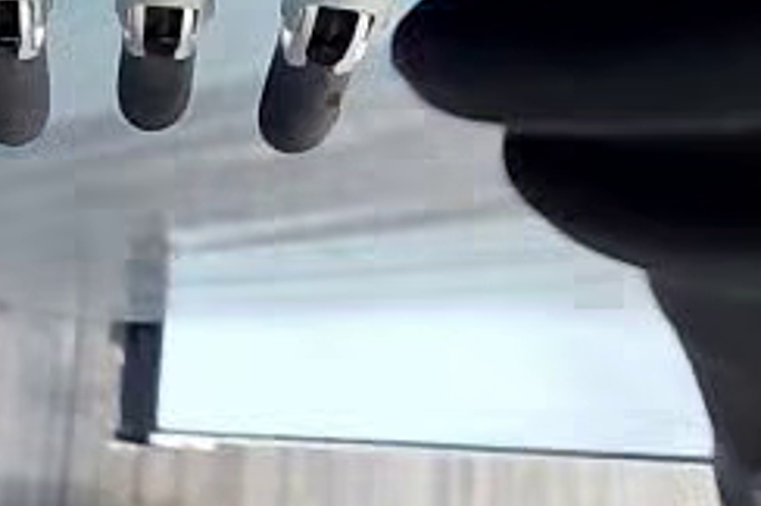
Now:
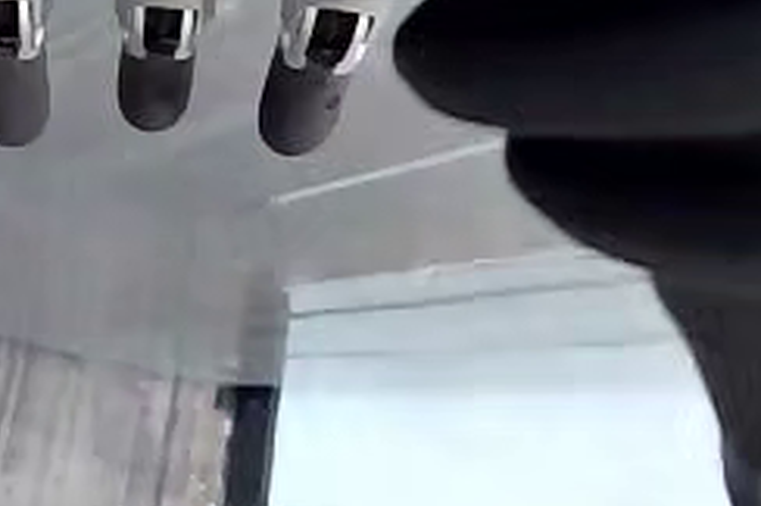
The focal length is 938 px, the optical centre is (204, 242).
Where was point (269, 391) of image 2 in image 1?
[157, 325]
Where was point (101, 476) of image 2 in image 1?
[27, 405]
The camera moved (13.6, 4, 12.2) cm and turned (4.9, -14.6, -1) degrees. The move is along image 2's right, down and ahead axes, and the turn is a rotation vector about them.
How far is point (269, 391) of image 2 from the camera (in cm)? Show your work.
Same point in image 1: (157, 325)
Lens distortion: small
Without the rotation = (157, 325) rotated by (-4.9, 14.6, 1) degrees = (398, 411)
Disparity in x = 398 - 269 = 129 px
Pixels from centre = 398 - 204 = 194 px
Depth = (focal length * move right - pixels from centre * move ahead) / disparity = (938 * 13.6 - 194 * 12.2) / 129 = (12756.8 - 2366.8) / 129 = 10390 / 129 = 80.5 cm
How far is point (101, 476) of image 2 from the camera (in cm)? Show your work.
Same point in image 1: (27, 405)
Lens distortion: small
Without the rotation = (27, 405) rotated by (-4.9, 14.6, 1) degrees = (264, 485)
Disparity in x = 264 - 101 = 163 px
Pixels from centre = 264 - 204 = 60 px
Depth = (focal length * move right - pixels from centre * move ahead) / disparity = (938 * 13.6 - 60 * 12.2) / 163 = (12756.8 - 732) / 163 = 12024.8 / 163 = 73.8 cm
